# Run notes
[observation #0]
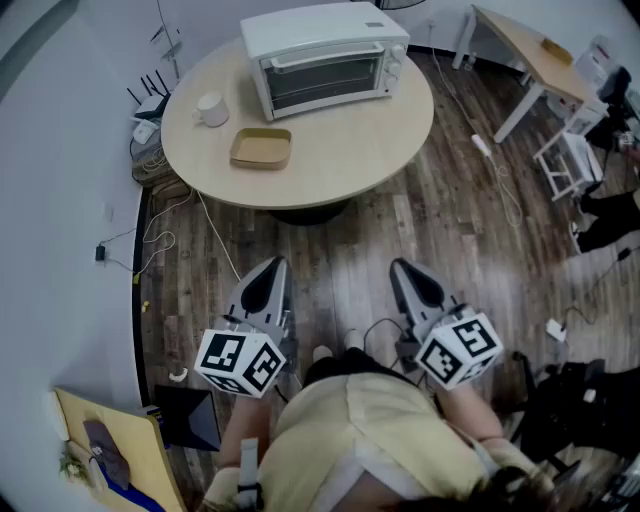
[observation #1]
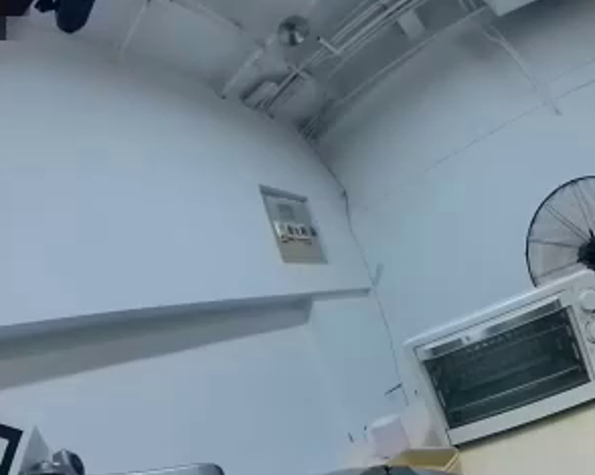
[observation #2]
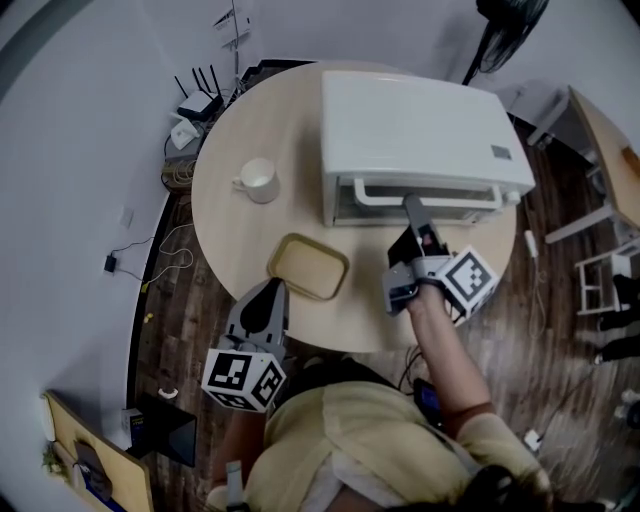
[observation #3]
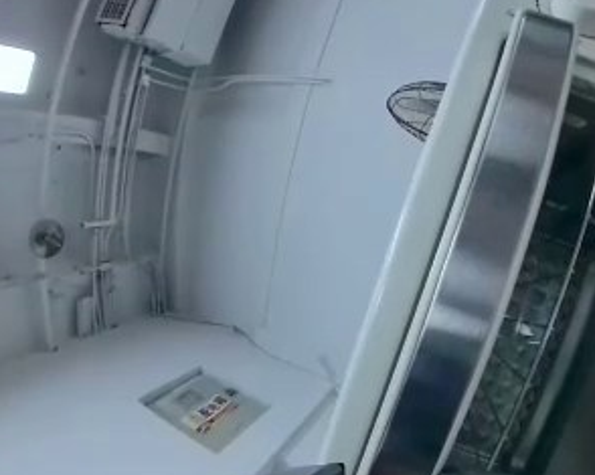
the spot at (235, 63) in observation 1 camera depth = 2.13 metres
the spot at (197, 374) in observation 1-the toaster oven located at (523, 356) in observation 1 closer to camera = The toaster oven located at (523, 356) in observation 1
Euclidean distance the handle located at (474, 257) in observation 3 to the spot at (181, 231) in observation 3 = 2.47 metres
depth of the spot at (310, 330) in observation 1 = 1.81 metres
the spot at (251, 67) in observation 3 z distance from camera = 2.11 metres
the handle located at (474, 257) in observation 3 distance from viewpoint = 0.11 metres
